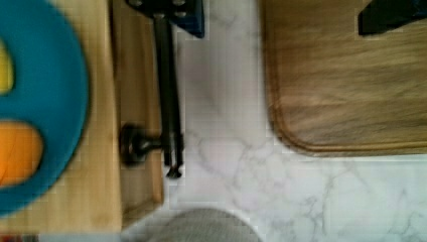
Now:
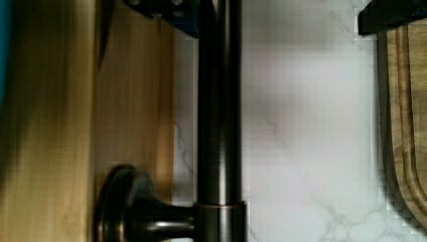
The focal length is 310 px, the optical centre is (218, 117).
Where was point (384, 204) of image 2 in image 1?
[272, 137]
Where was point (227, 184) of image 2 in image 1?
[171, 124]
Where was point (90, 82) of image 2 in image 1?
[111, 87]
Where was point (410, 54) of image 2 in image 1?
[278, 55]
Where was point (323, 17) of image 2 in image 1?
[234, 37]
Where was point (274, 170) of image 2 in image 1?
[213, 125]
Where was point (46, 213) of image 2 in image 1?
[102, 134]
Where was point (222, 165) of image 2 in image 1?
[169, 117]
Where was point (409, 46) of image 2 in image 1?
[277, 50]
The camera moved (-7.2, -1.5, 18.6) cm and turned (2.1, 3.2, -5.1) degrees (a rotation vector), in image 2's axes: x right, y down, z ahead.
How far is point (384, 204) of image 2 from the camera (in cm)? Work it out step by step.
Same point in image 1: (272, 137)
Lens distortion: small
Without the rotation = (272, 137) rotated by (-2.1, -3.2, 5.1) degrees = (252, 152)
Parallax in x = 252 - 384 = -132 px
Pixels from centre = 252 - 218 = 34 px
Depth = (focal length · move right - pixels from centre · move ahead) / parallax = (310 · (-7.2) - 34 · 18.6) / (-132) = (-2232 - 632.4) / (-132) = -2864.4 / (-132) = 21.7 cm
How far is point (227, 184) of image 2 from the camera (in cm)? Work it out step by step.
Same point in image 1: (171, 124)
Lens distortion: small
Without the rotation = (171, 124) rotated by (-2.1, -3.2, 5.1) degrees = (152, 130)
Parallax in x = 152 - 227 = -75 px
Pixels from centre = 152 - 218 = -66 px
Depth = (focal length · move right - pixels from centre · move ahead) / parallax = (310 · (-7.2) - (-66) · 18.6) / (-75) = (-2232 - (-1227.6)) / (-75) = -1004.4 / (-75) = 13.4 cm
